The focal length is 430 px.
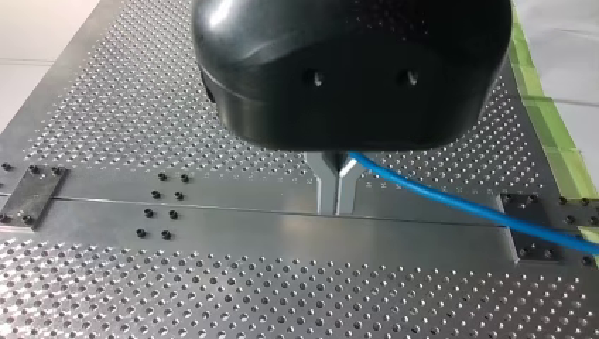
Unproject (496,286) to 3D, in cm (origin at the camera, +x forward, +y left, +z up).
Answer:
(48.2, -21.5, -11.5)

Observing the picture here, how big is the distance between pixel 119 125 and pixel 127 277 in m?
0.262

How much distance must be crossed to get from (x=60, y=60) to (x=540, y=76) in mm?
827

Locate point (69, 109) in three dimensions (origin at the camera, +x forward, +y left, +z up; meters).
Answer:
(0.661, 0.359, 0.113)

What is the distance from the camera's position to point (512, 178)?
23.07 inches

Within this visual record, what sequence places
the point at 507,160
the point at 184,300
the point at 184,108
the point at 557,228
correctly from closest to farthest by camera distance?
the point at 184,300
the point at 557,228
the point at 507,160
the point at 184,108

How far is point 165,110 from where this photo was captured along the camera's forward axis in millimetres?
664

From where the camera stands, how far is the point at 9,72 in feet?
5.250

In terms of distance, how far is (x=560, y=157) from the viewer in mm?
614

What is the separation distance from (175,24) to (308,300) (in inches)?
24.21

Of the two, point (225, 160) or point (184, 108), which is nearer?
point (225, 160)

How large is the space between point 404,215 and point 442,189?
7.2cm

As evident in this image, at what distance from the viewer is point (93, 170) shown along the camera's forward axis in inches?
22.89

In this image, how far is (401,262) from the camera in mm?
500

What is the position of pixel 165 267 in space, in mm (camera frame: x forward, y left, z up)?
(488, 157, -96)

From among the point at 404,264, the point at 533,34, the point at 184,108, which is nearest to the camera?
the point at 404,264

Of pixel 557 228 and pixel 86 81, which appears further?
pixel 86 81

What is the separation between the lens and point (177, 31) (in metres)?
0.811

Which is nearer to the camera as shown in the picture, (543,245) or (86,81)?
(543,245)

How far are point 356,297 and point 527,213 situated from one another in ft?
0.824

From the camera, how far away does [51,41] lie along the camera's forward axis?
1.623m

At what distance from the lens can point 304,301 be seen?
0.466m

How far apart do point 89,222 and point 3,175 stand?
0.511 feet
